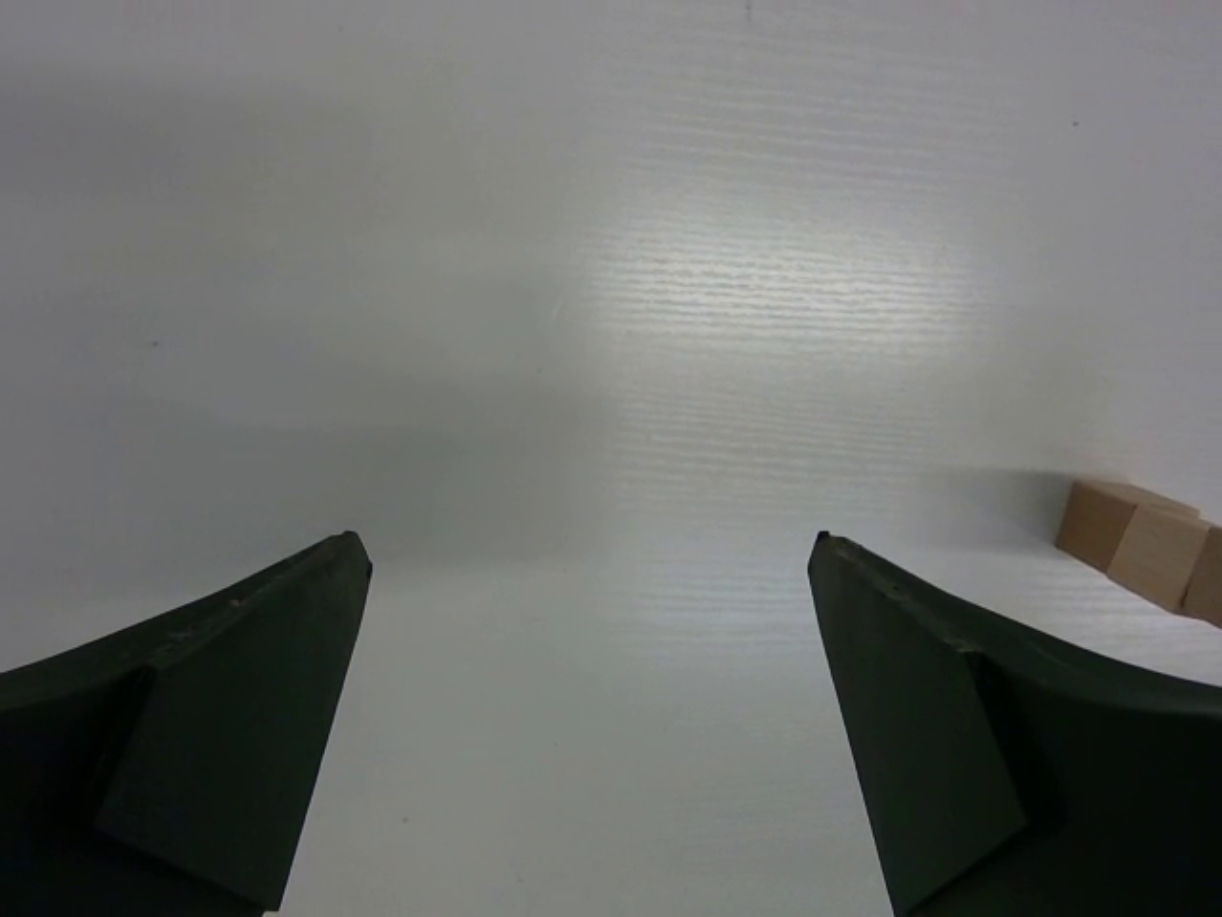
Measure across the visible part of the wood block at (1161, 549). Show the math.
Real span ≈ 3.1 cm
Endpoints: (1142, 595), (1177, 512)
Span in the image = √((1177 − 1142)² + (595 − 512)²) = 90 px
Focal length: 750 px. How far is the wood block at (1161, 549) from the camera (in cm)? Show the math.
Depth = focal length × real span ÷ span in the image = 750 × 3.1 ÷ 90 = 25.8 cm
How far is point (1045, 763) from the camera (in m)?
0.070
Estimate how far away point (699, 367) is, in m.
0.257
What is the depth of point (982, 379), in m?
0.275
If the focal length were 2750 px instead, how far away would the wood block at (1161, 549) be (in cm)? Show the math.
Depth = focal length × real span ÷ span in the image = 2750 × 3.1 ÷ 90 = 94.7 cm
